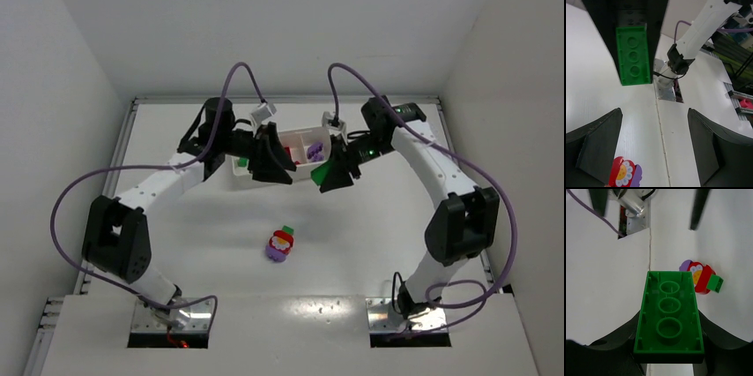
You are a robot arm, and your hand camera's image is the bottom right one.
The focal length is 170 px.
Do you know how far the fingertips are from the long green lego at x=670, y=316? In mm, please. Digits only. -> 53
